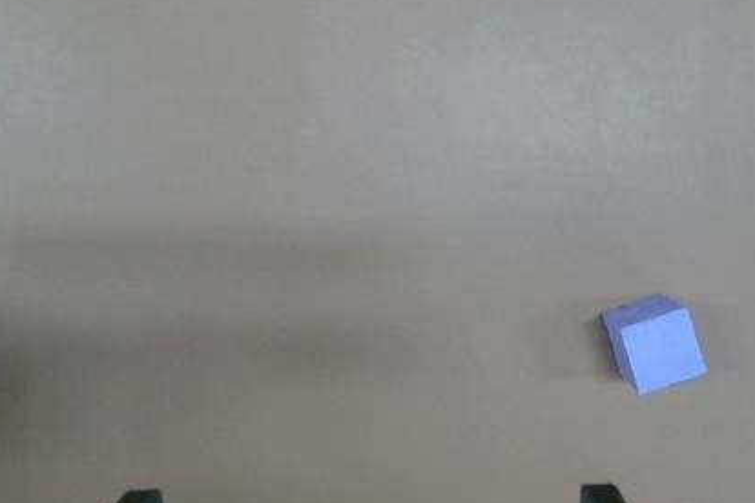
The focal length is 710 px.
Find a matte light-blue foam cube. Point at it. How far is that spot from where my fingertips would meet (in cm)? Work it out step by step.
Where the fingertips would meet: pixel (375, 494), depth ~ 16.4 cm
Matte light-blue foam cube: pixel (650, 330), depth ~ 57.3 cm
Ahead = object depth - fingertip depth = 57.3 - 16.4 = 40.9 cm
Right of the fingertips ~ 19.6 cm
Down from the fingertips ~ 1.6 cm
Straight-line distance = sqrt(ahead**2 + right**2 + down**2) = sqrt(40.9**2 + 19.6**2 + 1.6**2) = 45.4 cm
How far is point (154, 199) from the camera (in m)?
0.619
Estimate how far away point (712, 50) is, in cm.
60.3
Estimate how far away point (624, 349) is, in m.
0.583
